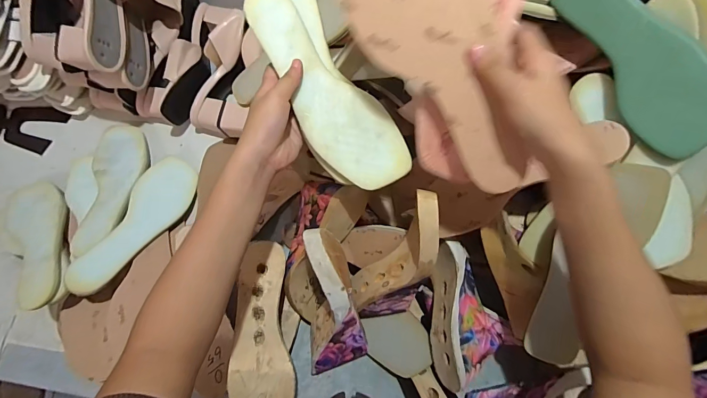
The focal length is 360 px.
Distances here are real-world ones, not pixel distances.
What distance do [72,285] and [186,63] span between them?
358 millimetres

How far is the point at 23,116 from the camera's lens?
0.639 metres

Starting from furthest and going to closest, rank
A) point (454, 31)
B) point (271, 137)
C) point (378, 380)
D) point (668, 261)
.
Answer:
1. point (378, 380)
2. point (668, 261)
3. point (271, 137)
4. point (454, 31)

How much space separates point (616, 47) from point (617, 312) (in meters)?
0.294

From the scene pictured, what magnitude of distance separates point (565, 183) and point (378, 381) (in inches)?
16.28

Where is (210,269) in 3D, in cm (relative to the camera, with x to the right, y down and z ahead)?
(-13.5, 6.6, 34.0)

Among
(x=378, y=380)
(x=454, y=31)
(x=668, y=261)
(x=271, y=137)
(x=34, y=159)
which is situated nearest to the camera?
(x=454, y=31)

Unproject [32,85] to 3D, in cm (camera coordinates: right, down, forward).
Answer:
(-49.4, -17.4, 55.7)

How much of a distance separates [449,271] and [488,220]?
0.307ft

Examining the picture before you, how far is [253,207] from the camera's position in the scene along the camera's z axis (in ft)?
1.186

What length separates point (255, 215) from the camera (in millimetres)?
366

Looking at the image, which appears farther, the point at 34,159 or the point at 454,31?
the point at 34,159

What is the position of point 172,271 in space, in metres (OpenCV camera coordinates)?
(-0.166, 0.067, 0.332)

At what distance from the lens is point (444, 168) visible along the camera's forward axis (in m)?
0.365

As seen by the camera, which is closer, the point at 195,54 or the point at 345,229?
the point at 345,229

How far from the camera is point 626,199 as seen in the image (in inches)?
15.58

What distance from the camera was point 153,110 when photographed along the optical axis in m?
0.608

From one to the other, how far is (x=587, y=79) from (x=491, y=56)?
0.239 m

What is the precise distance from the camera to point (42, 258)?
51.2cm

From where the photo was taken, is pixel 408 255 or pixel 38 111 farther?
pixel 38 111

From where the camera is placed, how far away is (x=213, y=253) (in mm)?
341

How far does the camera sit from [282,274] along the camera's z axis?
494mm

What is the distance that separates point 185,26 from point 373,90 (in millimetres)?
331
